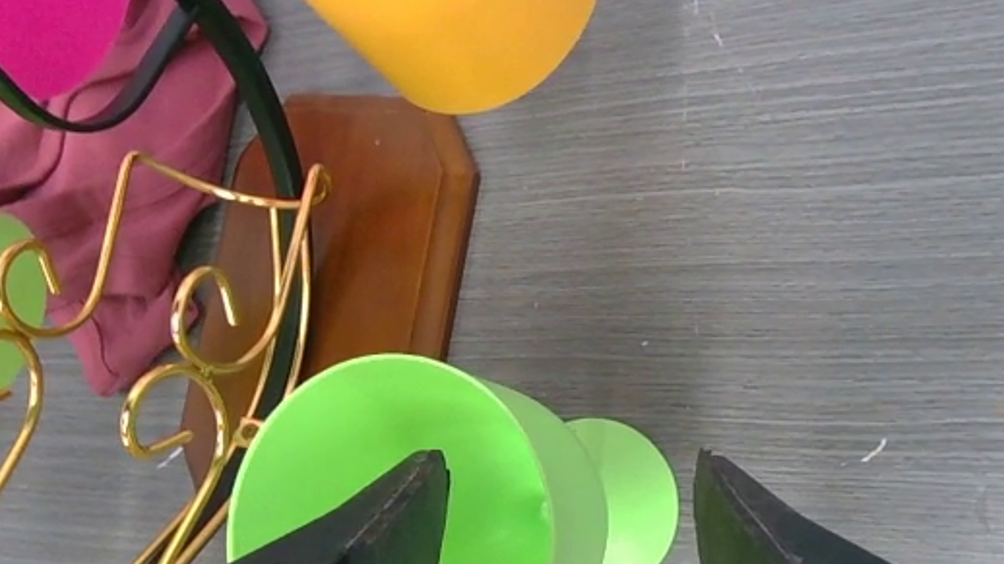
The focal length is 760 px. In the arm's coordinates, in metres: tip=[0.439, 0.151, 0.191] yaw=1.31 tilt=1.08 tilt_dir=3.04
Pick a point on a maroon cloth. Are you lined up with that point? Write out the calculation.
Maroon cloth: at (53, 177)
Where the gripper would land if lowered vertically: (698, 495)
Error right in the picture ≈ -0.347 m
Error up in the picture ≈ 0.178 m
Picture right, in the arm's axes = (cos(yaw), sin(yaw)) = (cos(1.31), sin(1.31)) = (0.258, 0.966)
Picture up, in the arm's axes = (-sin(yaw), cos(yaw)) = (-0.966, 0.258)
Move = error right × picture right + error up × picture up = -0.347 × (0.258, 0.966) + 0.178 × (-0.966, 0.258) = (-0.261, -0.289) m
New position = tip + move = (0.439, 0.151) + (-0.261, -0.289) = (0.178, -0.138) m
Distance to move = √((-0.261)² + (-0.289)²) = 0.389 m
Lined up (within 0.02 m)? 0.389 ≥ 0.02, so no
